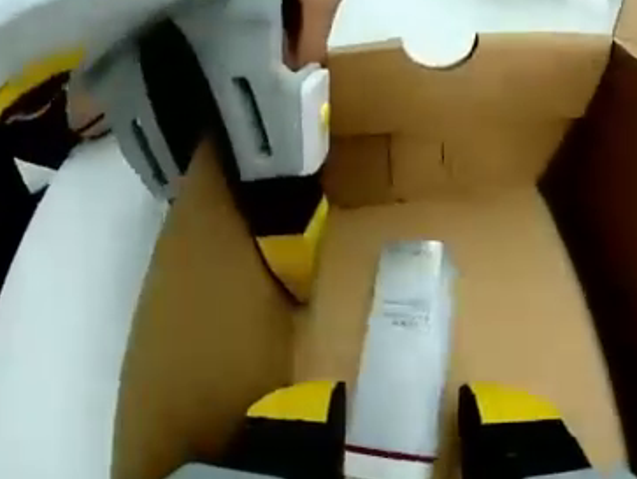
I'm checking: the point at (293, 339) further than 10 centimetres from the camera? yes
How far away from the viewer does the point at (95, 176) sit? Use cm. 28.8 centimetres or so.
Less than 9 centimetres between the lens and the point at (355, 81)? no
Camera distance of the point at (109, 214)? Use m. I'd say 0.248 metres.
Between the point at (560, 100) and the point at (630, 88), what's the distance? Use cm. Best guess: 3.4 centimetres.
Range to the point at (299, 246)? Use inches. It's about 5.2 inches away.
